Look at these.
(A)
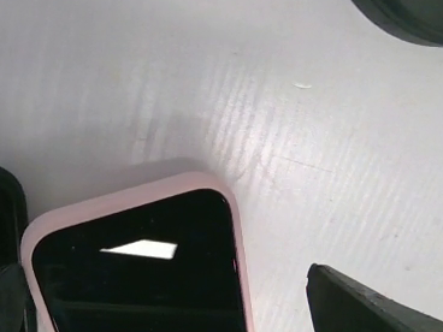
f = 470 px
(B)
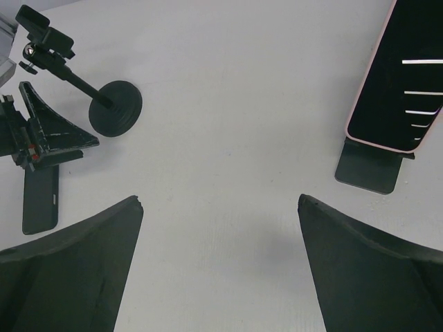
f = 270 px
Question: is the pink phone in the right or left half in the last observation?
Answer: right

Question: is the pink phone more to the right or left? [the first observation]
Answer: left

